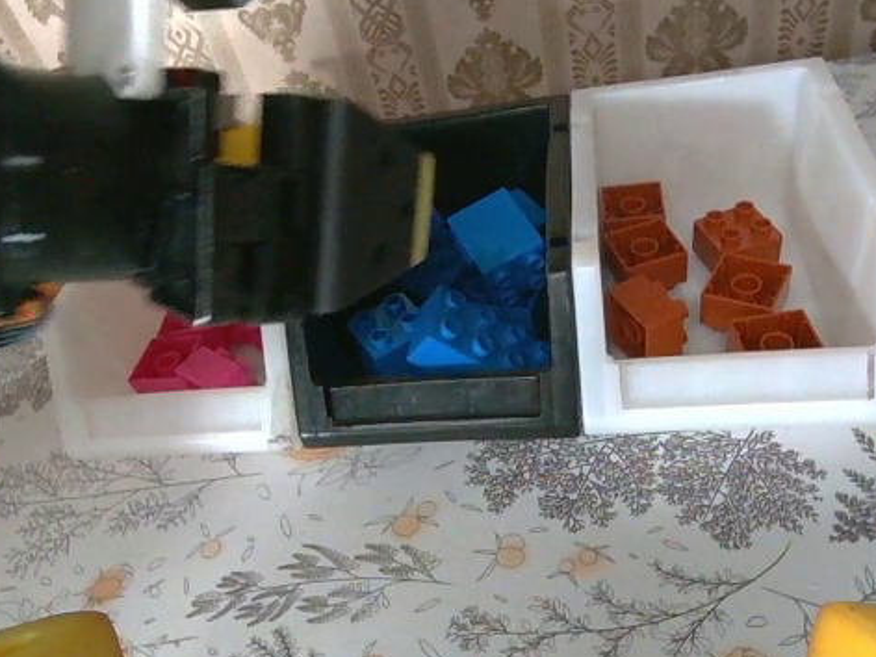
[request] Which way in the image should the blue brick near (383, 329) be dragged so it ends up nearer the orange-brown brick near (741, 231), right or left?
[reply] Right
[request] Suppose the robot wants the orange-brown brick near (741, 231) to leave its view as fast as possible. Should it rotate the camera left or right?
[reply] Left
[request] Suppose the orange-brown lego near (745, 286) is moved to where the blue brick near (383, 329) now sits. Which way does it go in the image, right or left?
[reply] Left
